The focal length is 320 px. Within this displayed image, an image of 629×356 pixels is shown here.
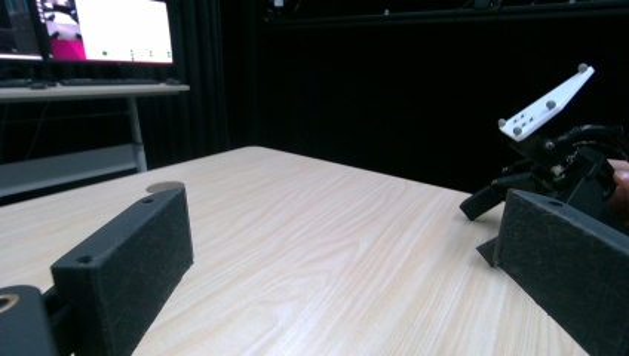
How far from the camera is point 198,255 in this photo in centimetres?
29.3

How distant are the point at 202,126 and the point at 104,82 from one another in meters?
1.00

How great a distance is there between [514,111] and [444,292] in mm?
997

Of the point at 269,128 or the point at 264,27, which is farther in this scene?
the point at 269,128

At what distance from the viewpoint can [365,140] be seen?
1.45m

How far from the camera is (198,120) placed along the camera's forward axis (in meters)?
2.55

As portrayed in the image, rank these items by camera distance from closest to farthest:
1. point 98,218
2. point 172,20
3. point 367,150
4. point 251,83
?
point 98,218 → point 367,150 → point 251,83 → point 172,20

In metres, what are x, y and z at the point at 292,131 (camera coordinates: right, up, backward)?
(-0.119, 0.257, -1.765)

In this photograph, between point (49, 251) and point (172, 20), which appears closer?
point (49, 251)

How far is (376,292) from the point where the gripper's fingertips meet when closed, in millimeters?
166

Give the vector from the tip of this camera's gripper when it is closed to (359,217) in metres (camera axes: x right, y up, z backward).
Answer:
(0.043, -0.038, -0.262)

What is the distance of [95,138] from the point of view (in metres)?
1.91

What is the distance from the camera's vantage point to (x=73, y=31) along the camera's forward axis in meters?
1.59

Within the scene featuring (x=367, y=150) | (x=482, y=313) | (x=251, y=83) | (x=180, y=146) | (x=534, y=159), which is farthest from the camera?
(x=180, y=146)

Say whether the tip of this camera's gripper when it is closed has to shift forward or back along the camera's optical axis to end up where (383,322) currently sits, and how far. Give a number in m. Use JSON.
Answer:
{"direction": "forward", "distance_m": 0.110}

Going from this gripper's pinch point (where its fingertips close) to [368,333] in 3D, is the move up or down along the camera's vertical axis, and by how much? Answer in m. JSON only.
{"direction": "down", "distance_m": 0.096}

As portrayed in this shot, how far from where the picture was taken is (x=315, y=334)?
212 mm

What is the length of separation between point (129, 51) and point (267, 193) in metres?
1.82

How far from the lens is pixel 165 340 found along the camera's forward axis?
0.20 m

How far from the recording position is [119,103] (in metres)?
1.93

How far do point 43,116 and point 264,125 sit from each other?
3.849ft

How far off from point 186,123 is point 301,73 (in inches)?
50.28

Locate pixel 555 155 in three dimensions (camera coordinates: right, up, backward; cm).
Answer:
(19.6, 1.9, -25.9)

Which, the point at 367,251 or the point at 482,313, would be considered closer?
the point at 482,313

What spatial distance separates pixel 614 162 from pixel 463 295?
16.8 centimetres

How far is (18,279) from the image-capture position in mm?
253

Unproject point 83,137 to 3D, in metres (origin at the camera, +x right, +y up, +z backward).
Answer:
(-1.343, 0.239, -1.858)
